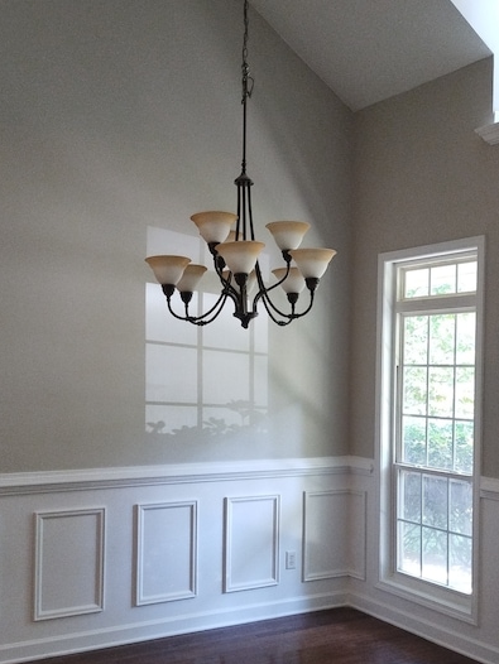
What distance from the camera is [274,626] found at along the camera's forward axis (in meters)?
4.34

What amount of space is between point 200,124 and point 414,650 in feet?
10.5

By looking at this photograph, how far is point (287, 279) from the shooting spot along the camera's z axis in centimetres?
298

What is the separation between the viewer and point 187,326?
4290mm

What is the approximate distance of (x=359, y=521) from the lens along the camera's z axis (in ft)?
15.7

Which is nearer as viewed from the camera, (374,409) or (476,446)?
(476,446)

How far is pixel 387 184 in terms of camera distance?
471cm

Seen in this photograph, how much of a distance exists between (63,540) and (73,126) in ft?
7.16

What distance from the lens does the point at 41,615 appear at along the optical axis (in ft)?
12.5

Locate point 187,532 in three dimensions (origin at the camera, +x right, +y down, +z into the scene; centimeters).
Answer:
(-35, 115, 423)

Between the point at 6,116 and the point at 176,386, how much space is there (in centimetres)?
166

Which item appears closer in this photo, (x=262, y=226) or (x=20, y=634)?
(x=20, y=634)

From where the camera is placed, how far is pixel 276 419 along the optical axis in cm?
461

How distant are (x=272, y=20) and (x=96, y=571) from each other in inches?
134

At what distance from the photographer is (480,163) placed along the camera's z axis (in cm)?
407

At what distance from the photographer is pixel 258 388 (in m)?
4.54

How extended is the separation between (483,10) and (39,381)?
9.84 feet

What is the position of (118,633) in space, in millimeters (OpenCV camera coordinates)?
(-718, 1647, 4003)

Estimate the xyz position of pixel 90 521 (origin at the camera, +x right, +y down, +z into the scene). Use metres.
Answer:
(-0.85, 1.02, 3.96)

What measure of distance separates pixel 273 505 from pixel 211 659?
104cm
